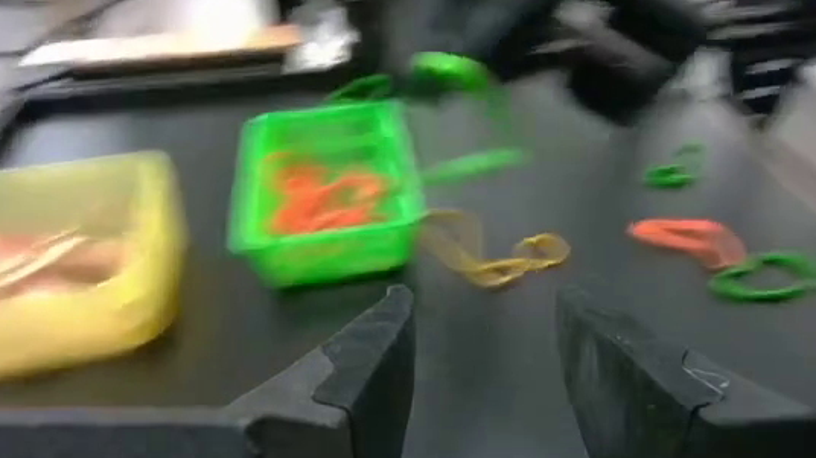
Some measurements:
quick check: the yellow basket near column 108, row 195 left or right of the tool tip left
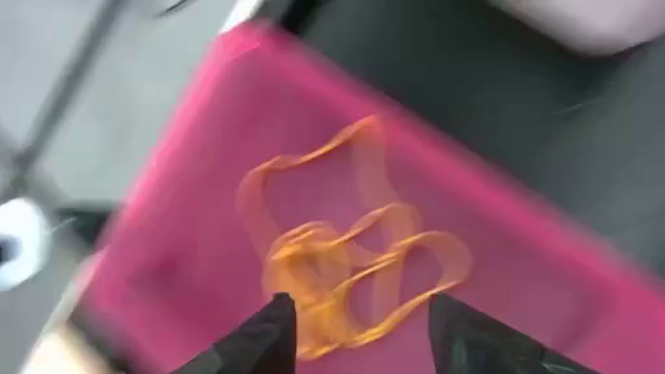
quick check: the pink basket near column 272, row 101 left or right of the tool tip left
